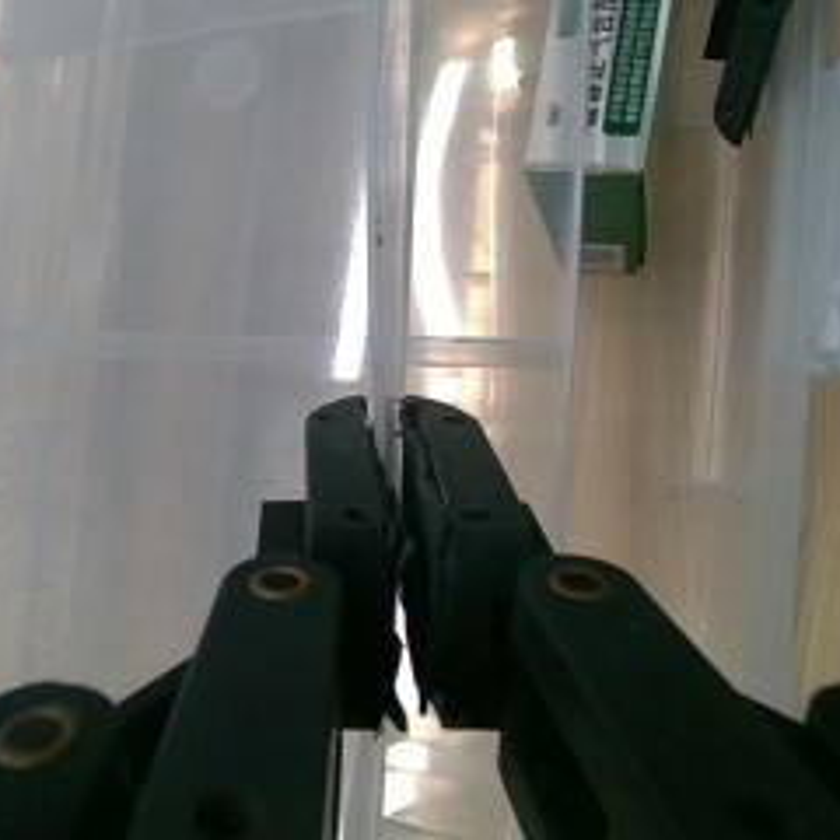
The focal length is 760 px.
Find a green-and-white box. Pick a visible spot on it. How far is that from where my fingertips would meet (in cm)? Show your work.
Where the fingertips would meet: pixel (374, 469), depth ≈ 11.4 cm
Green-and-white box: pixel (621, 50), depth ≈ 17.6 cm
Forward = object depth - fingertip depth = 17.6 - 11.4 = 6.2 cm
Right of the fingertips ≈ 6.3 cm
Down from the fingertips ≈ -9.3 cm
Straight-line distance = √(forward² + right² + down²) = √(6.2² + 6.3² + (-9.3)²) = 12.8 cm
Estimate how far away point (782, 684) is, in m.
0.239
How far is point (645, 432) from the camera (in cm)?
25.7
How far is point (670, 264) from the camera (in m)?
0.258
